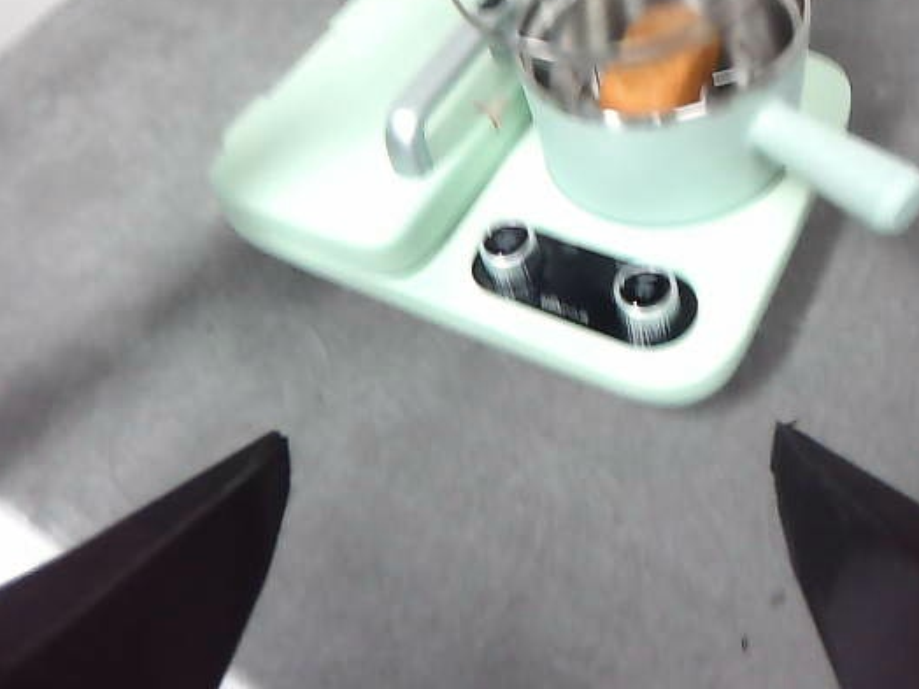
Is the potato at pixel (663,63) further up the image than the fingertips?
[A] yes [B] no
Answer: [A] yes
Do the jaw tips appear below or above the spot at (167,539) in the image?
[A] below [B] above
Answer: [B] above
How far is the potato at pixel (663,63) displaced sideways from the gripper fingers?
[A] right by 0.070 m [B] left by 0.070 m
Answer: [A] right by 0.070 m
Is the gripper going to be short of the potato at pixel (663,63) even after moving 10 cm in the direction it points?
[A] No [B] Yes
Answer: [B] Yes
